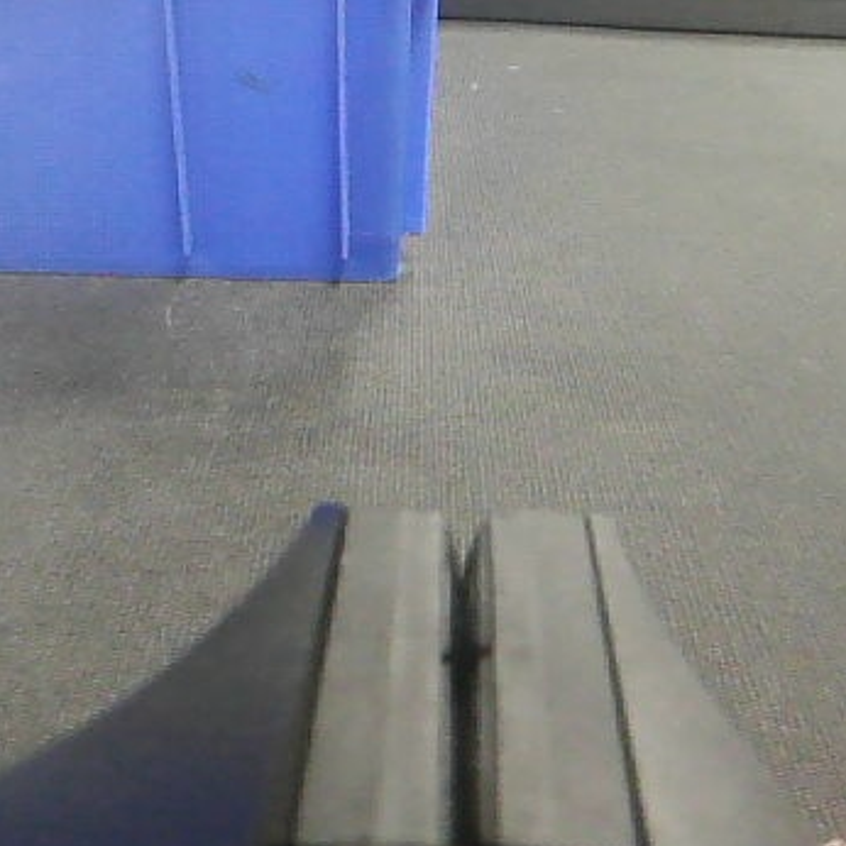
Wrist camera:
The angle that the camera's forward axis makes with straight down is 60 deg.
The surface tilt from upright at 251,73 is 4 deg.
